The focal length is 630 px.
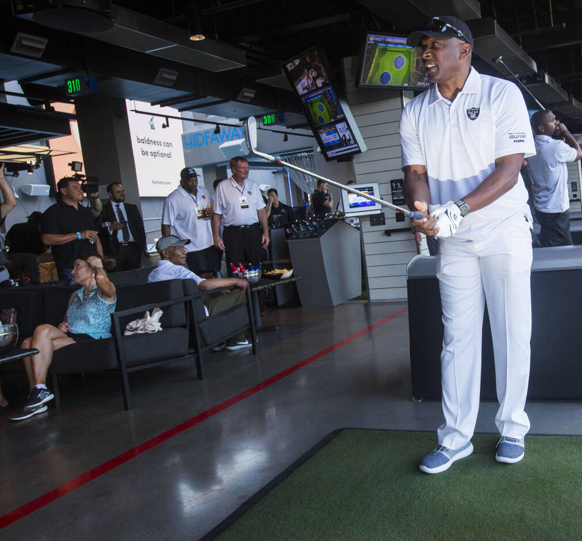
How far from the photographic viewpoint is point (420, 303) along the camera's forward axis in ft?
12.1

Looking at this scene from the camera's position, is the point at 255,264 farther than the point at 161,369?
Yes

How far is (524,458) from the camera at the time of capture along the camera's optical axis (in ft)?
9.09

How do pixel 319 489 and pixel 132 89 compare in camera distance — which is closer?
pixel 319 489

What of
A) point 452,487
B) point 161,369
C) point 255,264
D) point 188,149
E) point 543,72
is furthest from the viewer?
point 188,149

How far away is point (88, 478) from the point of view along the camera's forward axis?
3.19m

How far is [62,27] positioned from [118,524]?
4168 mm

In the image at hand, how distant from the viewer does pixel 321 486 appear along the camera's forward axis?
2718 millimetres

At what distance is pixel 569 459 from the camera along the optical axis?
107 inches

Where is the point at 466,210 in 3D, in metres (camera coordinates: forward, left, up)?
(2.54, -0.71, 0.24)

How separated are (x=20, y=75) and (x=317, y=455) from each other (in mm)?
5987

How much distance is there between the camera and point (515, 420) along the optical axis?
2735 millimetres

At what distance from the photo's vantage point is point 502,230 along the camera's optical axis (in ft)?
8.78

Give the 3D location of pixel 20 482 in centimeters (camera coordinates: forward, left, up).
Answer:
(325, 138, -108)

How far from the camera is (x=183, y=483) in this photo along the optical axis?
301 cm

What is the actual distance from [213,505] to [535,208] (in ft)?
14.9

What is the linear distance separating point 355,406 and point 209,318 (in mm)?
1712

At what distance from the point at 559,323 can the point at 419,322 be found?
760mm

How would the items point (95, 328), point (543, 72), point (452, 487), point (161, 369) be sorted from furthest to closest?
point (543, 72)
point (161, 369)
point (95, 328)
point (452, 487)

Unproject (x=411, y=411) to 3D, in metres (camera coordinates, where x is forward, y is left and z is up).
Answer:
(3.64, -0.69, -0.81)

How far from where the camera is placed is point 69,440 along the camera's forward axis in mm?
3817

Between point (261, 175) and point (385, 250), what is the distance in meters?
18.2

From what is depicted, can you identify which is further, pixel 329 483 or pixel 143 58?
pixel 143 58
